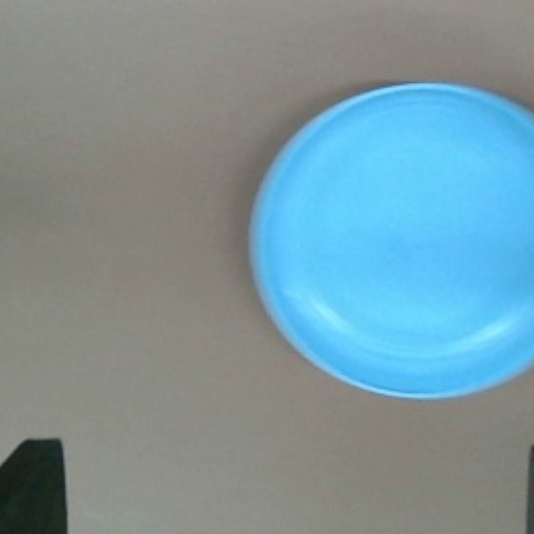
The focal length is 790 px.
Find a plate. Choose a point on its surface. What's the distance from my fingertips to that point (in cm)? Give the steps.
Where the fingertips would meet: at (303, 459), depth ~ 16.4 cm
Plate: at (424, 221), depth ~ 47.4 cm
Forward = object depth - fingertip depth = 47.4 - 16.4 = 31.0 cm
Right of the fingertips ~ 5.2 cm
Down from the fingertips ~ -3.1 cm
Straight-line distance = sqrt(forward**2 + right**2 + down**2) = sqrt(31.0**2 + 5.2**2 + (-3.1)**2) = 31.6 cm
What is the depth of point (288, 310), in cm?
47.9
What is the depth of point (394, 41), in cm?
45.3
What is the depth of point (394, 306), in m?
0.490
